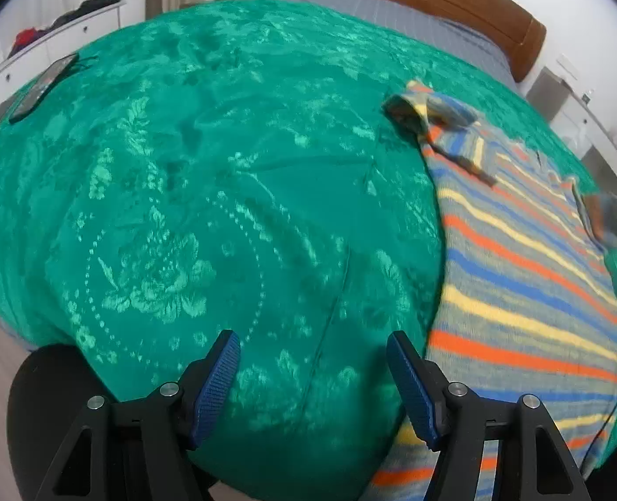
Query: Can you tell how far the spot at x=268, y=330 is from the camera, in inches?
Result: 4.5
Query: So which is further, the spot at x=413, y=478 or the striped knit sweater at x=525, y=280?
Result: striped knit sweater at x=525, y=280
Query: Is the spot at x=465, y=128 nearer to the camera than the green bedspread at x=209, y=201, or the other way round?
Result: green bedspread at x=209, y=201
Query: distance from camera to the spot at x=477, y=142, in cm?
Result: 25.4
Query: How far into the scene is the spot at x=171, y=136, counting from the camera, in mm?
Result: 159
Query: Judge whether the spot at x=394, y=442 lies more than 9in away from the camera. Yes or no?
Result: No
